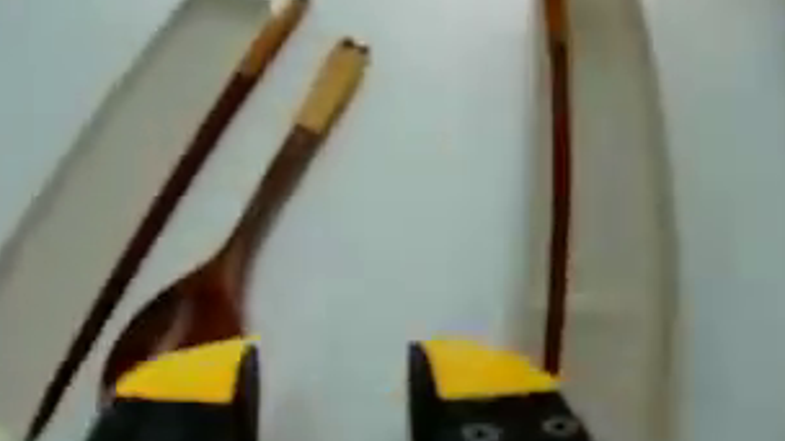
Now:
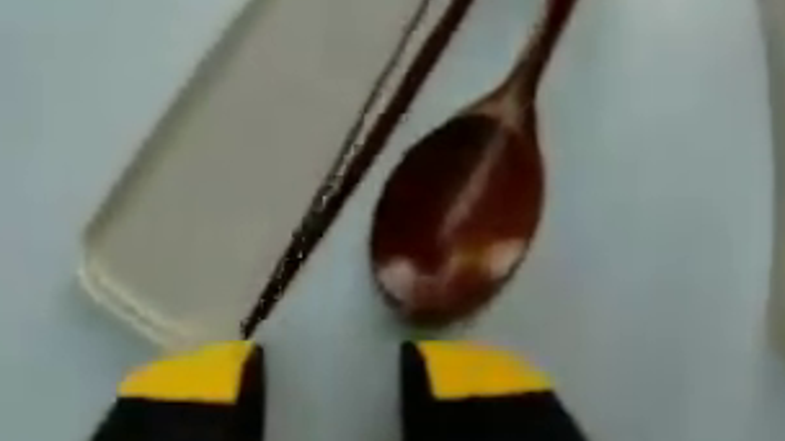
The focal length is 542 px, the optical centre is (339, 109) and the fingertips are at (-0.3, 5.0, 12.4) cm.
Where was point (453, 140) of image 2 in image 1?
[157, 309]
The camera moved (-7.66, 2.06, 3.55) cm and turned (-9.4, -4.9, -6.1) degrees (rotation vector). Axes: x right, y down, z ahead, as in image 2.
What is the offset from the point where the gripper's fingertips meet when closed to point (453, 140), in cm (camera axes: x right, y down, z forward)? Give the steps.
Same point in image 1: (157, 309)
Lens distortion: large, but it has little effect on this depth
Without the rotation = (157, 309) rotated by (9.4, 4.9, 6.1) degrees = (199, 193)
Disparity in x = 199 − 453 = -254 px
Pixels from centre = 199 − 339 = -140 px
Depth = (focal length × move right − pixels from centre × move ahead) ÷ disparity = (542 × (-7.66) − (-140) × 3.55) ÷ (-254) = (-4151.72 − (-497)) ÷ (-254) = -3654.72 ÷ (-254) = 14.4 cm
Right of the camera = (x − centre x) × depth ÷ focal length = (453 − 339) × 14.4 ÷ 542 = 3.0 cm
Down from the camera = (y − centre y) × depth ÷ focal length = (140 − 109) × 14.4 ÷ 542 = 0.8 cm
Offset = (right, down, depth) − fingertips = (3.0, 0.8, 14.4) − (-0.3, 5.0, 12.4) = (3.3, -4.2, 2.0) cm
Between the fingers? no
